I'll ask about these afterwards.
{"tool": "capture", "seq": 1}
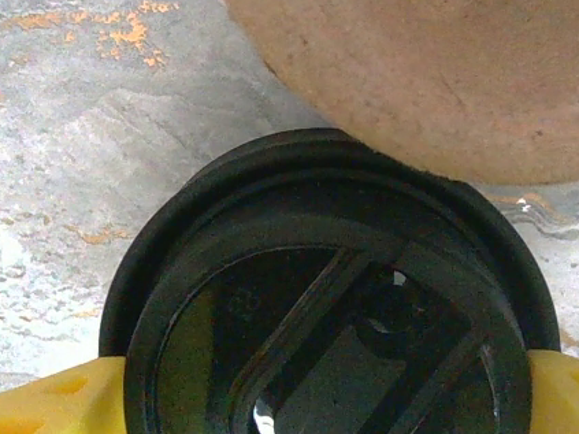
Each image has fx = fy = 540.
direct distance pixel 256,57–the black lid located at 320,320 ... 6.2cm
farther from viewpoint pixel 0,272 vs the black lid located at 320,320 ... Pixel 0,272
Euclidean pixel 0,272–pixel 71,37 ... 6.2cm
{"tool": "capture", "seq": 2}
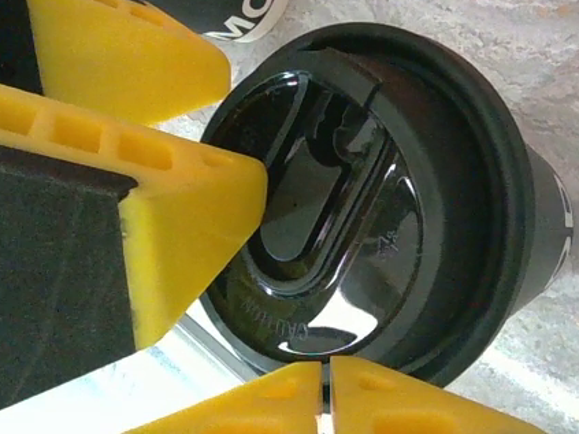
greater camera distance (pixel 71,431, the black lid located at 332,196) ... Pixel 71,431
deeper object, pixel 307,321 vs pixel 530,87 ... Pixel 530,87
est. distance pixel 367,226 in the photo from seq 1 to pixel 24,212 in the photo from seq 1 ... 9.1cm
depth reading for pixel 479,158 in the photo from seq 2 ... 10.2cm
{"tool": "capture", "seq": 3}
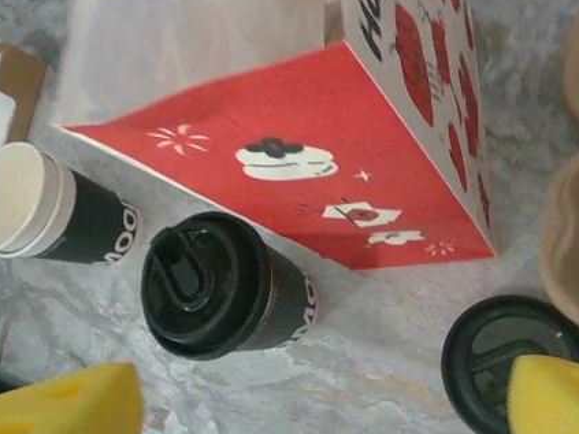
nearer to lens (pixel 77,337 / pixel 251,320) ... Pixel 251,320
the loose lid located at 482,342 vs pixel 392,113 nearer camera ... Pixel 392,113
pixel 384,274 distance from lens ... 39.4cm
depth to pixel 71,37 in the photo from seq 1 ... 11.9cm
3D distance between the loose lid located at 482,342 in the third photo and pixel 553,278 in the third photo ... 6.0cm
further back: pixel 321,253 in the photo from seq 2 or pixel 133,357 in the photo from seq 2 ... Pixel 133,357 in the photo from seq 2
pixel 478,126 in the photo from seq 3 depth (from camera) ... 35.0cm
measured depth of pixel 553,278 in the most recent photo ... 28.5cm
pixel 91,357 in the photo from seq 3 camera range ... 50.0cm
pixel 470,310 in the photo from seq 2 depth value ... 10.1cm
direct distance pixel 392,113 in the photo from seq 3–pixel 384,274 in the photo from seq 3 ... 24.0cm
